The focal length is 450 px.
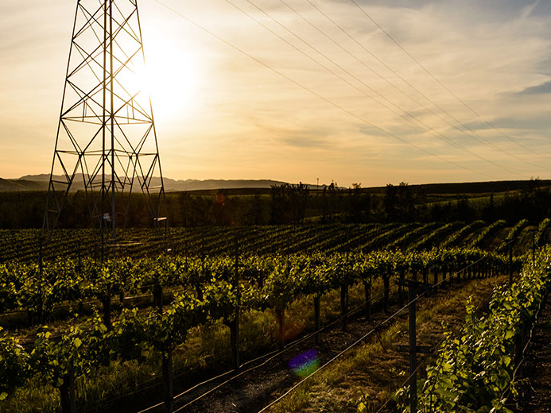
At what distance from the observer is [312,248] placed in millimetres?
47824

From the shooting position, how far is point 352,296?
2253 cm

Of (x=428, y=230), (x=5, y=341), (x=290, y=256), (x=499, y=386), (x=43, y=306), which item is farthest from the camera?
(x=428, y=230)

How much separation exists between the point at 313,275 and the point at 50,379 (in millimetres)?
9498

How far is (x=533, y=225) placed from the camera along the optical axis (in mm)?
76633

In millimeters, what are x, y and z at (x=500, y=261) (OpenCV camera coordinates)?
(17573, 4354, 35780)

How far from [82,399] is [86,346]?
1.64 meters

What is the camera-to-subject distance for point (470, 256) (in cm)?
3500

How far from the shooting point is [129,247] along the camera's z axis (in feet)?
164

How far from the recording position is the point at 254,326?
15.4 metres

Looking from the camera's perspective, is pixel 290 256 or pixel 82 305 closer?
pixel 82 305

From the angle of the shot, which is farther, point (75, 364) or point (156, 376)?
point (156, 376)

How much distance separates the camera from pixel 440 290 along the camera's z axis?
26.9 m

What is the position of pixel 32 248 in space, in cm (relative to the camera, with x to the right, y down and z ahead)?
(-2560, 444, 4704)

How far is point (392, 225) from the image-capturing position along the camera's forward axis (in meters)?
69.3

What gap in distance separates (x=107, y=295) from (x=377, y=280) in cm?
1839

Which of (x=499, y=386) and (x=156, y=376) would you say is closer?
(x=499, y=386)

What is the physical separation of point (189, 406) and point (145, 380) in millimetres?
1521

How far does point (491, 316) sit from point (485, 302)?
13961 millimetres

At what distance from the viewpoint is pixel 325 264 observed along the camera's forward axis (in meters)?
21.0

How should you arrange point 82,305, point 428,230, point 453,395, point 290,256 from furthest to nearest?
point 428,230 → point 290,256 → point 82,305 → point 453,395

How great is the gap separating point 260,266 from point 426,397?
18014 mm

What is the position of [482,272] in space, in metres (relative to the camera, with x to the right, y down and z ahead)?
(17.71, 5.66, 39.23)
